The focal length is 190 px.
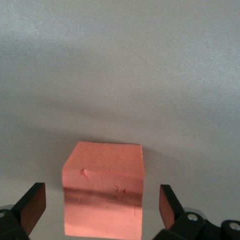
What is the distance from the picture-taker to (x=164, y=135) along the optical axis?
0.18 meters

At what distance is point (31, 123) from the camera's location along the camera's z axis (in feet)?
0.61

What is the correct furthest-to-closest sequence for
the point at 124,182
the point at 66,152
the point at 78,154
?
the point at 66,152, the point at 78,154, the point at 124,182

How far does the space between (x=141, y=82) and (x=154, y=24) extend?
0.159ft

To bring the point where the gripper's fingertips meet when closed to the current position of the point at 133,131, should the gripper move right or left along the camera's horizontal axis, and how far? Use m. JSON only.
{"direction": "right", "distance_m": 0.028}

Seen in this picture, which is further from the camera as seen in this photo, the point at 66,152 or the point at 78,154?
the point at 66,152

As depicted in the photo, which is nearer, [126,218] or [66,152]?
[126,218]

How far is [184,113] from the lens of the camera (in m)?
0.18

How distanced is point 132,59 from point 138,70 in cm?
1.1

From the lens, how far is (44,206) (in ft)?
0.48

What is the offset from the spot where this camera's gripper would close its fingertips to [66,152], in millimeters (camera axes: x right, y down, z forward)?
(-40, -31, 30)

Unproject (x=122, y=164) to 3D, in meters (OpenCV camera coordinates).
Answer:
(0.002, 0.034, 0.149)

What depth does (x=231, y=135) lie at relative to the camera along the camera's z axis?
7.18 inches

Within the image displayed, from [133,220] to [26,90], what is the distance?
0.476 ft

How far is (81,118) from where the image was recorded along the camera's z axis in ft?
0.60

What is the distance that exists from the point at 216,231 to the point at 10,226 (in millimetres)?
104

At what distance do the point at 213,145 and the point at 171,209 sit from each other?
94 millimetres

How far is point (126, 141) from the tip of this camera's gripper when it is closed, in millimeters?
54

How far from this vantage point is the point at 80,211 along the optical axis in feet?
0.46

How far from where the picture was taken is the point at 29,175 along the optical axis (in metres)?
0.20

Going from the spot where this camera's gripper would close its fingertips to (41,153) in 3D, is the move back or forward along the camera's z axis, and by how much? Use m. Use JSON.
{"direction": "forward", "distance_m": 0.032}

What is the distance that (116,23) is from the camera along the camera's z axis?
0.16 meters

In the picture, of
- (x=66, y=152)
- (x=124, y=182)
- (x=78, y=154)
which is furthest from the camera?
(x=66, y=152)

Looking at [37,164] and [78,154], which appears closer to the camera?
[78,154]

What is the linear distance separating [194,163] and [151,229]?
3.54 inches

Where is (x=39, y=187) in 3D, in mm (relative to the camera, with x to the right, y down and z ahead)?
(-59, 49, 138)

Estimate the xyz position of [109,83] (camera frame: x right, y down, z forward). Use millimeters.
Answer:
(-10, -32, 174)
